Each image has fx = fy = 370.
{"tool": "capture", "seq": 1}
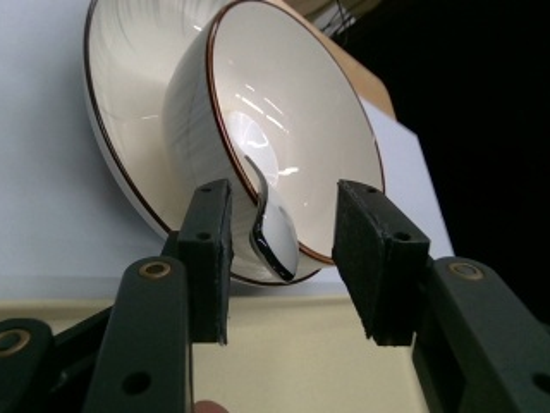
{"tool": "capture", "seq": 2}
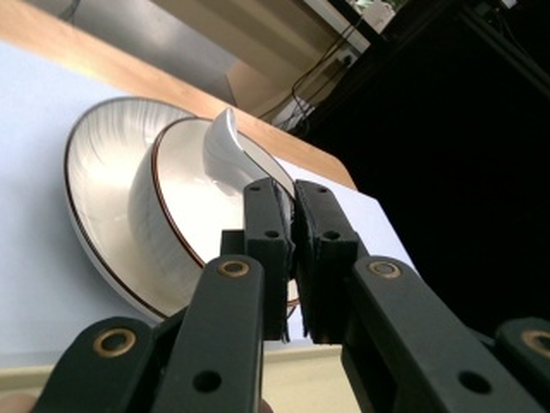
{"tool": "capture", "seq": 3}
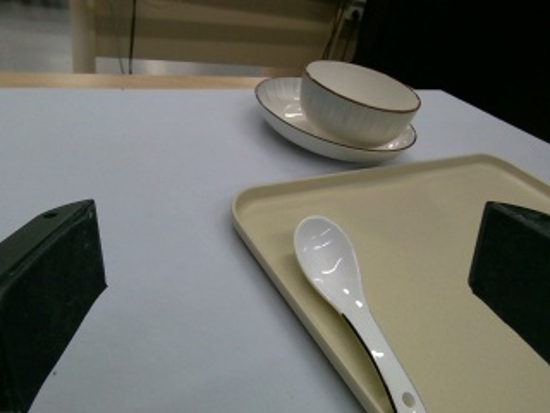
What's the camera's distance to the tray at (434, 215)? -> It's 33.2cm away.
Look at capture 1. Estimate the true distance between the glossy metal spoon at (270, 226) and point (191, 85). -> About 6.1cm apart.
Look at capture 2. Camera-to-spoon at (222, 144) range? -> I'd say 18.0cm.
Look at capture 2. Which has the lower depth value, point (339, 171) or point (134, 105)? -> Should be point (134, 105).
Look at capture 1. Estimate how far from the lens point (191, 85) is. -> About 12.2cm from the camera.
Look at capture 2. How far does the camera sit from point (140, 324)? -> Looks like 5.9cm.
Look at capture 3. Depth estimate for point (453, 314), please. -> The depth is 24.2cm.
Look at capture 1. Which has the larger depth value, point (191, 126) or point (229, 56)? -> That's point (229, 56).
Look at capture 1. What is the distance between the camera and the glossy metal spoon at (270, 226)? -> The glossy metal spoon at (270, 226) sits about 9.2cm away.
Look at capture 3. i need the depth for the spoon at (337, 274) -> 23.2cm.
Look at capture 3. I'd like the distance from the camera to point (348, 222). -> About 28.7cm from the camera.
